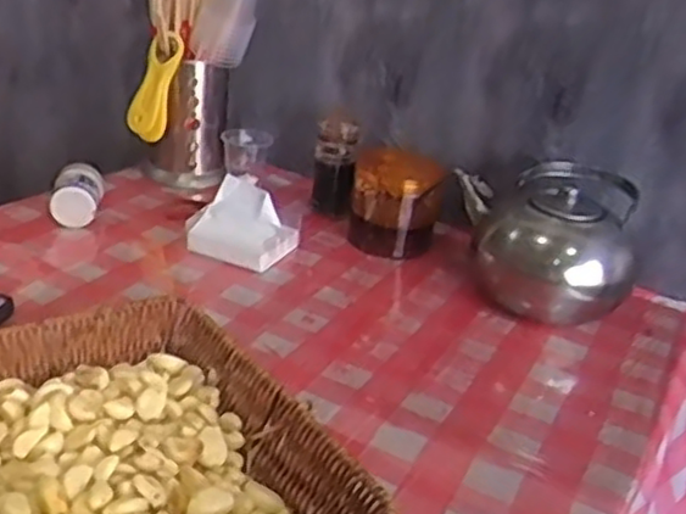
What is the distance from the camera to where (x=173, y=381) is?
59.5 cm

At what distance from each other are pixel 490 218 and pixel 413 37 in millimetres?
256

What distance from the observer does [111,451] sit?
20.33 inches

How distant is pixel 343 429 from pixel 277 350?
11.4cm

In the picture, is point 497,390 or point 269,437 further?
point 497,390

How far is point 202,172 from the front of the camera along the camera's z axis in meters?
1.062

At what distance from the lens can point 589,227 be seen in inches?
33.14

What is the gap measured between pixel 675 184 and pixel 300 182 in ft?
1.571

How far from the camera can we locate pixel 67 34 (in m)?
1.299

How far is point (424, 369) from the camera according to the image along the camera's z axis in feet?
2.438

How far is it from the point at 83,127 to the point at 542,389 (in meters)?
0.920

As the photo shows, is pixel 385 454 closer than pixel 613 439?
Yes

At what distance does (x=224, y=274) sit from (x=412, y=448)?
0.313 m

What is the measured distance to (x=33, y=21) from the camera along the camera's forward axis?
1334mm

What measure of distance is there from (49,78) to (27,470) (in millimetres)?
1009

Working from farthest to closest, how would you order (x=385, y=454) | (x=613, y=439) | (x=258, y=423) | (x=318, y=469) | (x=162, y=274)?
(x=162, y=274) → (x=613, y=439) → (x=385, y=454) → (x=258, y=423) → (x=318, y=469)

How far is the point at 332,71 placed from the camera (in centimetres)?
105.4

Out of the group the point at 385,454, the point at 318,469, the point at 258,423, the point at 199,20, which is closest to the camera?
the point at 318,469

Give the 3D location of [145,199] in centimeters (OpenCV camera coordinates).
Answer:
(-24.6, -7.2, 100.4)

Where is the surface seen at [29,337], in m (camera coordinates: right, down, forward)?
(-0.229, 0.059, 0.586)

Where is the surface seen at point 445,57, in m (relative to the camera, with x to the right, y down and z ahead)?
(0.124, -0.242, 0.981)

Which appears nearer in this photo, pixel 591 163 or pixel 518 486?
pixel 518 486

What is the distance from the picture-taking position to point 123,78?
125.6 cm
